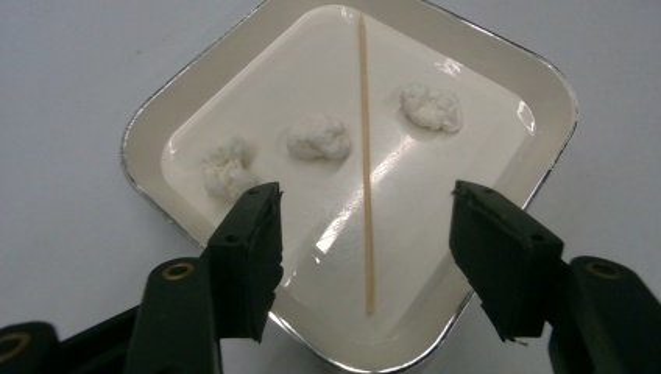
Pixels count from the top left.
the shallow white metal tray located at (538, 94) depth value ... 0.15 m
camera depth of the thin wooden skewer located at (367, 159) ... 0.15 m
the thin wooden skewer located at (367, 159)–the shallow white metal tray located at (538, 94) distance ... 0.08 m
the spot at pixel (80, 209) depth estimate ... 0.15 m
